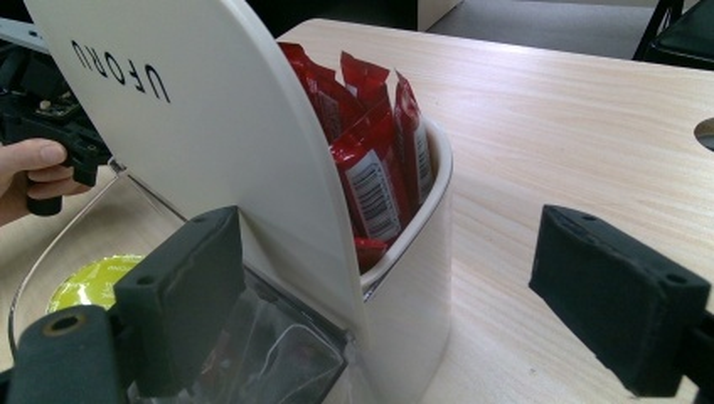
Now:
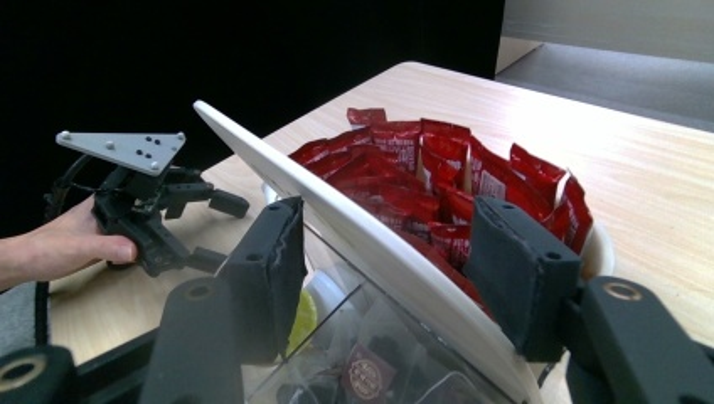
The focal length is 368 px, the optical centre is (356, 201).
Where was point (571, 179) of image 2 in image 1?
[402, 80]
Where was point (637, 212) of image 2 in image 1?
[532, 140]
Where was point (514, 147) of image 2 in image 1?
[343, 55]
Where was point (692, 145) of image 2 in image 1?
[580, 70]
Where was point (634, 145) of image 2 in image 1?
[529, 76]
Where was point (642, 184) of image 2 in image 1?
[536, 112]
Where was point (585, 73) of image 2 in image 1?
[503, 25]
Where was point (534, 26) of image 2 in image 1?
out of view
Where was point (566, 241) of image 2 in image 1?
[396, 151]
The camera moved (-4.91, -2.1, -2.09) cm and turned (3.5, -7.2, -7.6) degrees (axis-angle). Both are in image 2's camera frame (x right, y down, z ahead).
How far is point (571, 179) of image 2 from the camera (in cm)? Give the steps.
Same point in image 1: (402, 80)
Lens distortion: small
With the camera's turn undone = (402, 80) rotated by (-3.5, 7.2, 7.6) degrees = (463, 112)
Disparity in x = 463 - 571 = -108 px
Pixels from centre = 463 - 356 = 107 px
Depth = (focal length * move right - pixels from centre * move ahead) / disparity = (368 * (-4.91) - 107 * (-2.09)) / (-108) = (-1806.88 - (-223.63)) / (-108) = -1583.25 / (-108) = 14.7 cm
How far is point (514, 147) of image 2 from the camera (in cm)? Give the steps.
Same point in image 1: (343, 55)
Lens distortion: small
With the camera's turn undone = (343, 55) rotated by (-3.5, 7.2, 7.6) degrees = (407, 82)
Disparity in x = 407 - 514 = -107 px
Pixels from centre = 407 - 356 = 51 px
Depth = (focal length * move right - pixels from centre * move ahead) / disparity = (368 * (-4.91) - 51 * (-2.09)) / (-107) = (-1806.88 - (-106.59)) / (-107) = -1700.29 / (-107) = 15.9 cm
